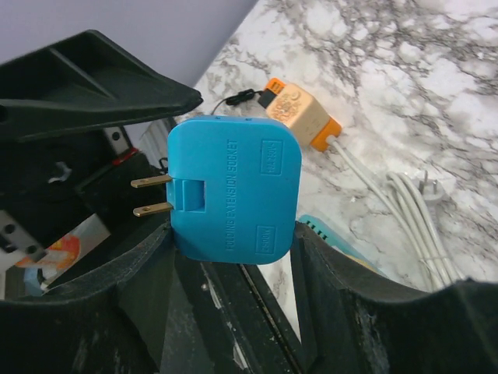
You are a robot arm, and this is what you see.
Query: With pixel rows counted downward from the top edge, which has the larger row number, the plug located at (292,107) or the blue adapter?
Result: the blue adapter
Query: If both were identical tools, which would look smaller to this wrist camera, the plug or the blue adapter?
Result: the plug
